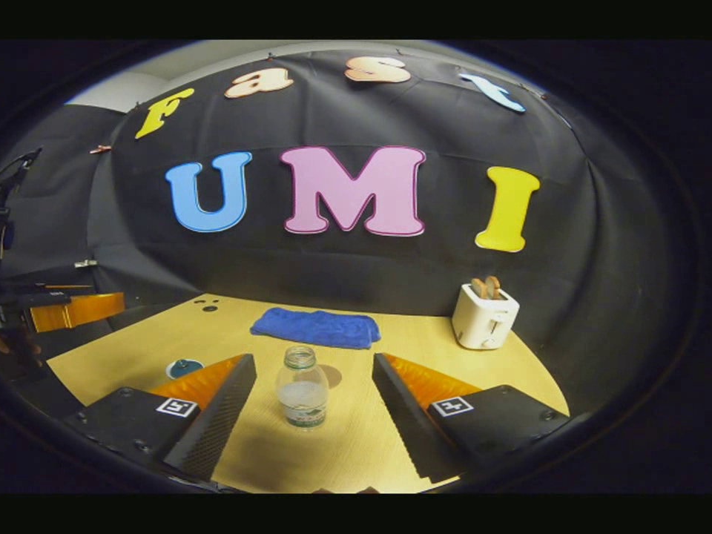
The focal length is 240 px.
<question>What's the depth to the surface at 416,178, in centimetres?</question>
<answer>Close to 56.8 centimetres.</answer>
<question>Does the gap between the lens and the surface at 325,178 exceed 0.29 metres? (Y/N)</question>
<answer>Y</answer>
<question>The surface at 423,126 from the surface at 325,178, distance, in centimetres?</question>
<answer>Straight line: 31.4 centimetres.</answer>
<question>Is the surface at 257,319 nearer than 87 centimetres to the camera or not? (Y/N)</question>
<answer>Y</answer>
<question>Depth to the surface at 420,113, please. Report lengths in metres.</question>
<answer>0.486 metres.</answer>
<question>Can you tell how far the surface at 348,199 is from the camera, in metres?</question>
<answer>It's 0.602 metres away.</answer>
